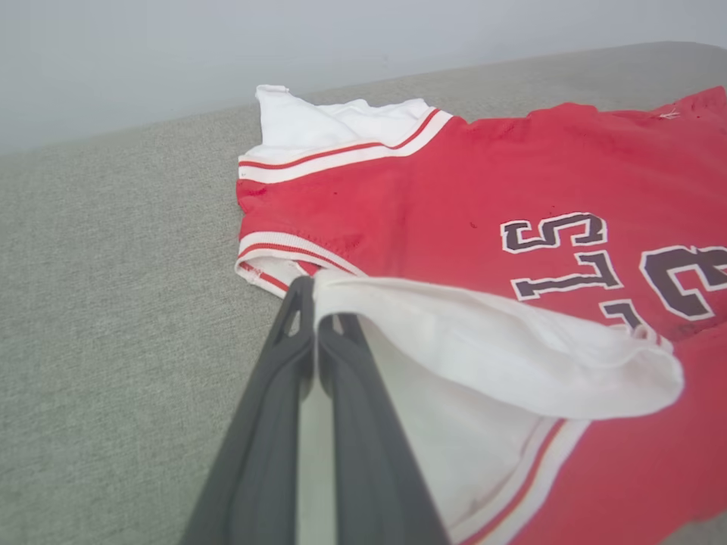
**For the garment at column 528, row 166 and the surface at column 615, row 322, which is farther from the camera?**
the garment at column 528, row 166

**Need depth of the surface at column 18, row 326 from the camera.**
roughly 17.3 centimetres

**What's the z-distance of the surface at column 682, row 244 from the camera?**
roughly 23.7 centimetres

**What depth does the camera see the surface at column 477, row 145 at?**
roughly 28.1 centimetres

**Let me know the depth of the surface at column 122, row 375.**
roughly 16.4 centimetres

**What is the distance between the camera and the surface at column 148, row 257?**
roughly 20.5 centimetres

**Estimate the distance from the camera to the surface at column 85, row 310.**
roughly 18.1 centimetres

